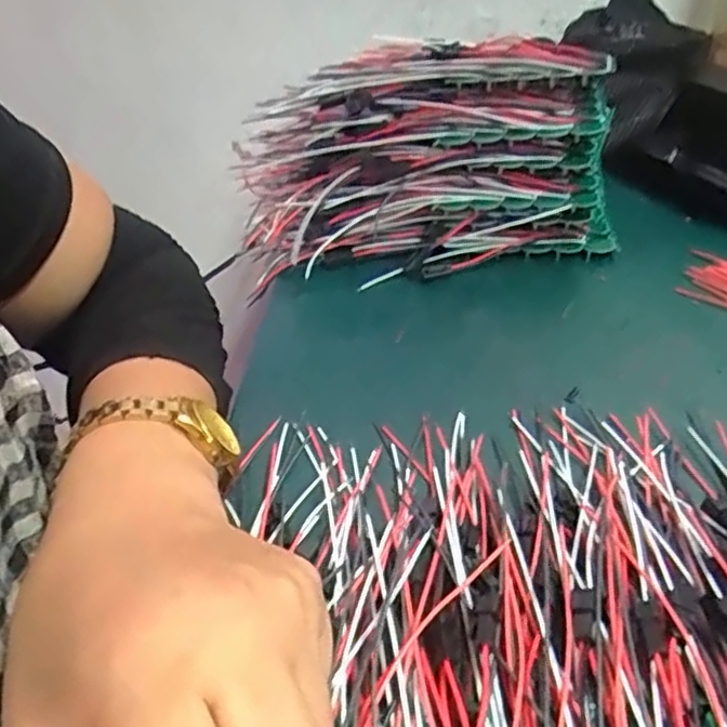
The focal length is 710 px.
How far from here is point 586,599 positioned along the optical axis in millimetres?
222

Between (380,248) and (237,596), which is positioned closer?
(237,596)

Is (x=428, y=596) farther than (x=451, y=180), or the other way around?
(x=451, y=180)

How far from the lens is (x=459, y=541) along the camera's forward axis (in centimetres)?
24.5

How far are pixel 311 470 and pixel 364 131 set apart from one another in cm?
23.2

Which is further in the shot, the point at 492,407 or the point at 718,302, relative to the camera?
the point at 718,302

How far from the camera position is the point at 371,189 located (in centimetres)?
44.6

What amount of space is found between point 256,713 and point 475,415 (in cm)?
19.7

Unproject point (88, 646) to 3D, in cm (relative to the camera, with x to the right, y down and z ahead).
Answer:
(-5.9, 6.1, 15.2)

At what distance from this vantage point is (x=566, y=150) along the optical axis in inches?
16.33

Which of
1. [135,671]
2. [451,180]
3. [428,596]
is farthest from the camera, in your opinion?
[451,180]

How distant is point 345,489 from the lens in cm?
28.9

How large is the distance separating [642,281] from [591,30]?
256 mm

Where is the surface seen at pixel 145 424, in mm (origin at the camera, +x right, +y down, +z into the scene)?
(-77, 22, 250)

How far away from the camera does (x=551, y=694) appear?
0.663ft

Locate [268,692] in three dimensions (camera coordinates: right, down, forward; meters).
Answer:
(-0.020, 0.071, 0.152)

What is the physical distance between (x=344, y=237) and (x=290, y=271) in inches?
1.67

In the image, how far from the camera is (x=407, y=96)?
1.443ft

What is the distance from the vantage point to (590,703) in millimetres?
202

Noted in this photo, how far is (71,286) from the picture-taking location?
1.084ft

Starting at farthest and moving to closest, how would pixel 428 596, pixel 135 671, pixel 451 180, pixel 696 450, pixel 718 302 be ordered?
1. pixel 451 180
2. pixel 718 302
3. pixel 696 450
4. pixel 428 596
5. pixel 135 671

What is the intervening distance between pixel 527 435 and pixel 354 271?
182 mm

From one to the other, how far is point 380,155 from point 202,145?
0.28 metres
